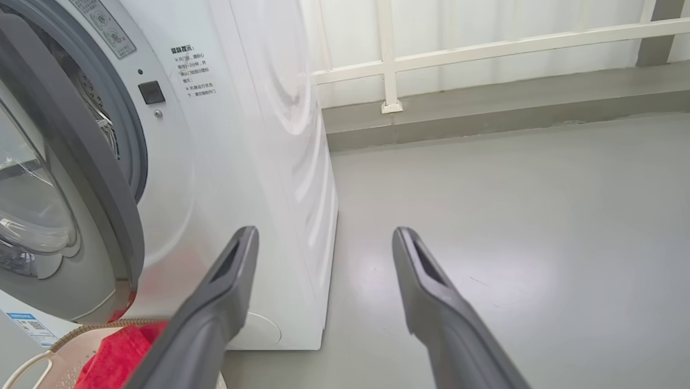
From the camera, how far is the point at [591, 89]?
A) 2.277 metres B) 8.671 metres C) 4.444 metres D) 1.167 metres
D) 1.167 metres
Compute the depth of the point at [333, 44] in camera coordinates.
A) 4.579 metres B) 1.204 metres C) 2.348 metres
B) 1.204 metres
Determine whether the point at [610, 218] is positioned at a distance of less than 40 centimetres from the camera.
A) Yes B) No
B) No
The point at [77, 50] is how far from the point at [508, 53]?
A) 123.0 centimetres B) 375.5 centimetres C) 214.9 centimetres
A) 123.0 centimetres
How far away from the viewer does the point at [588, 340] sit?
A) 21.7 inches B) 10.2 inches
A) 21.7 inches
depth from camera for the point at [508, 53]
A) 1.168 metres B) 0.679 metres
A) 1.168 metres
